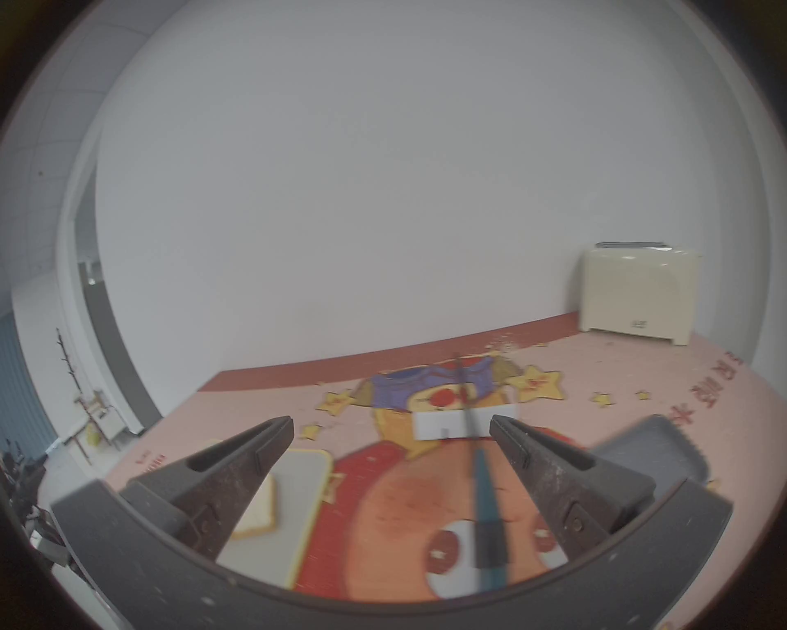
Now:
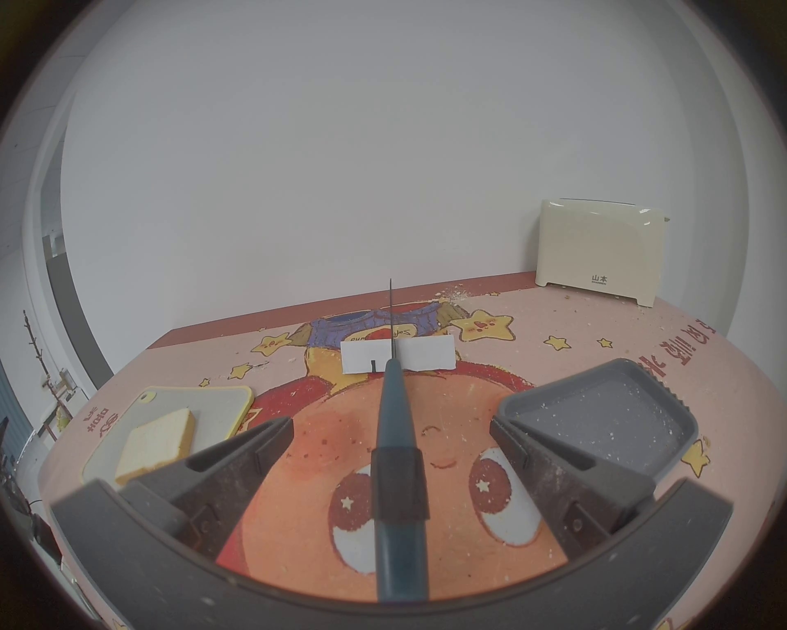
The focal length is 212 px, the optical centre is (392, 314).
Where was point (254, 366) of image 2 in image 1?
[324, 426]
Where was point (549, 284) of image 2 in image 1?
[592, 330]
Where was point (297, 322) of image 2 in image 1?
[356, 378]
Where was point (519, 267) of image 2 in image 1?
[562, 308]
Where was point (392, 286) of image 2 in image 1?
[442, 336]
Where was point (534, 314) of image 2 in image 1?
[581, 367]
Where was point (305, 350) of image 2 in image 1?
[372, 411]
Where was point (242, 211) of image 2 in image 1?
[294, 267]
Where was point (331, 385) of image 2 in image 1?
[406, 451]
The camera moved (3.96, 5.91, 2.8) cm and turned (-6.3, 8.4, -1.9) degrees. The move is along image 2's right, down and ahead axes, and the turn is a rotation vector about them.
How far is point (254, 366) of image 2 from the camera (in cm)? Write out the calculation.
In image 1: (324, 426)
Lens distortion: too large to triangulate
Depth ≈ 24.8 cm
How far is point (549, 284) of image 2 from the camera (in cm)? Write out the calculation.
In image 1: (592, 330)
Lens distortion: too large to triangulate
Depth ≈ 35.0 cm
